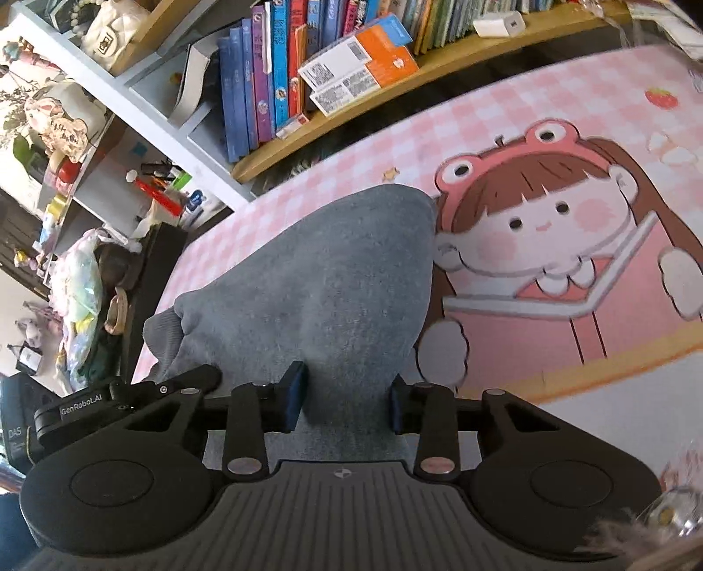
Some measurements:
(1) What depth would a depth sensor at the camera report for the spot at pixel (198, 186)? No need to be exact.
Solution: 22 inches
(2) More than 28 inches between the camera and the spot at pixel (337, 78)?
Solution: nope
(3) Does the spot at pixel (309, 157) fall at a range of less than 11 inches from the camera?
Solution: nope
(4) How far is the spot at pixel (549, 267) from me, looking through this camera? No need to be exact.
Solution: 7 inches
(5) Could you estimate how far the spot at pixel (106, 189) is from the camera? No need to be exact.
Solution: 26 inches
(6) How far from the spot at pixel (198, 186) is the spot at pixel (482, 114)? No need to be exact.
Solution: 20 inches
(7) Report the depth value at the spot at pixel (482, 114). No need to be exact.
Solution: 11 inches
